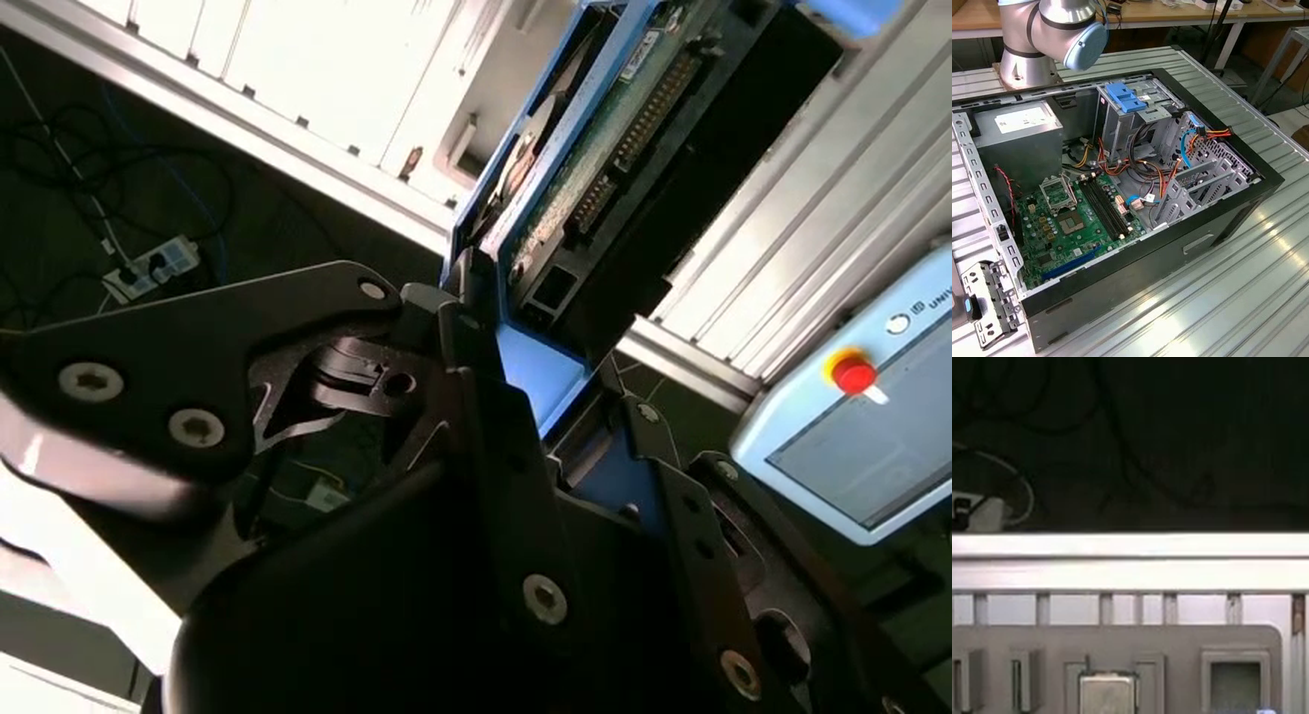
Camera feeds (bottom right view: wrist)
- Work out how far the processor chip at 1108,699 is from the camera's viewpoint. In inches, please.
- ~17.3 inches
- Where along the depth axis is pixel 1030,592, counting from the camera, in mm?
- ~472 millimeters
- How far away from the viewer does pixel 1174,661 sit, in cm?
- ~44.4 centimeters
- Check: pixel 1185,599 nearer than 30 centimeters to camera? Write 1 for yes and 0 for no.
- 0
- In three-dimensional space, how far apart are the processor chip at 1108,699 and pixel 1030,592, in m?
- ~0.086 meters
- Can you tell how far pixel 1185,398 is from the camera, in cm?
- ~131.9 centimeters
